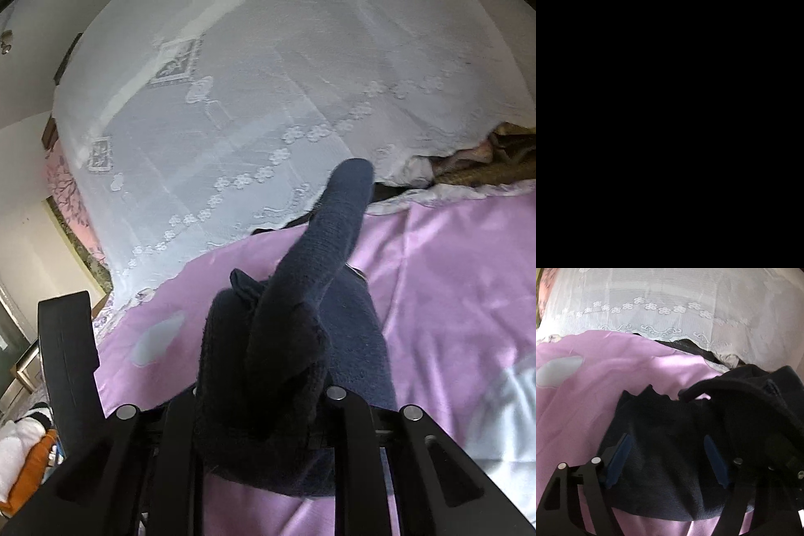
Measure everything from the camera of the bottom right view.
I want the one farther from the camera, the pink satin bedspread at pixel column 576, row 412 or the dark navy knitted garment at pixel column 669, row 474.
the pink satin bedspread

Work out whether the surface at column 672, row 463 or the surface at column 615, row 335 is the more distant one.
the surface at column 615, row 335

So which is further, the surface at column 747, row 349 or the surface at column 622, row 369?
the surface at column 747, row 349

